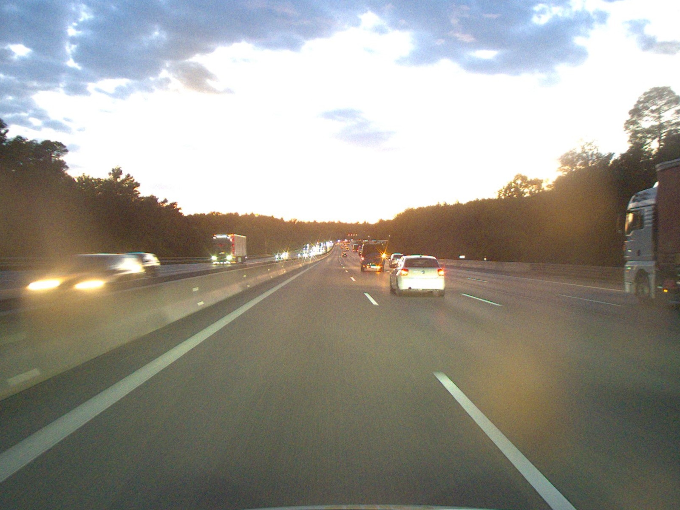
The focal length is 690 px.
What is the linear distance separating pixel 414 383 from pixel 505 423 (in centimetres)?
196

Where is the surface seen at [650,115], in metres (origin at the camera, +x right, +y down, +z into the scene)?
(35.05, -15.02, 77.38)

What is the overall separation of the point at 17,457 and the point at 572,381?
6.15 m

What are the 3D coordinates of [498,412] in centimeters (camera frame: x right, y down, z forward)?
(154, 146, 665)

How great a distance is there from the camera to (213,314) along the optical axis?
16541 mm

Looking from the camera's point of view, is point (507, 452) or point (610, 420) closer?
point (507, 452)

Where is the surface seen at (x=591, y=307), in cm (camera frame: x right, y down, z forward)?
(727, 143, 1979)

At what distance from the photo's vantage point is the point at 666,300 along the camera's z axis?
19.7 meters

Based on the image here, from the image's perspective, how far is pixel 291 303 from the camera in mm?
20424

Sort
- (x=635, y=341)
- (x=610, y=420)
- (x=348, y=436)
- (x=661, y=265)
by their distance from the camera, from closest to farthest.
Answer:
(x=348, y=436) < (x=610, y=420) < (x=635, y=341) < (x=661, y=265)

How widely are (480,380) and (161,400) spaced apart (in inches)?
147

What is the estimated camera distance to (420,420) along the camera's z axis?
634 cm

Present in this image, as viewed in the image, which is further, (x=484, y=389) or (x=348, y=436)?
(x=484, y=389)

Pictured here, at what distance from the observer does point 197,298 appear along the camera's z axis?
59.2ft

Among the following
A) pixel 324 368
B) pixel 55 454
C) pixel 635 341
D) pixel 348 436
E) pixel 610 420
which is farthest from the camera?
pixel 635 341

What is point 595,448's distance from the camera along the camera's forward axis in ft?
17.9

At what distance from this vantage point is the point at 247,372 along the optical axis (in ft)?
28.6

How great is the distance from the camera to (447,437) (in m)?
5.72

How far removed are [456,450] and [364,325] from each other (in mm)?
9240

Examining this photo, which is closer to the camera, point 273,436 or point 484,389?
point 273,436

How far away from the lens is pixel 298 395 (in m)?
7.36

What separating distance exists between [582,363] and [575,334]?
3.56m

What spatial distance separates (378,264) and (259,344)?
46.5 metres
